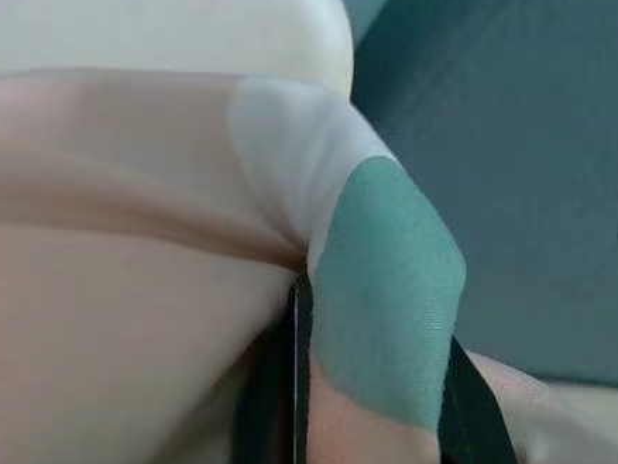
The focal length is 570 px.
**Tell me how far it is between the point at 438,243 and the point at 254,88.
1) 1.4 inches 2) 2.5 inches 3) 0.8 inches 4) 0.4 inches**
2

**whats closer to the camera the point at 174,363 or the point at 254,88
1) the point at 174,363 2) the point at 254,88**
1

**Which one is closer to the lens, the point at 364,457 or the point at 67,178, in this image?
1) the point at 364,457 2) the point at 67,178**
1

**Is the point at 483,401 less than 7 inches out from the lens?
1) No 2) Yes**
2

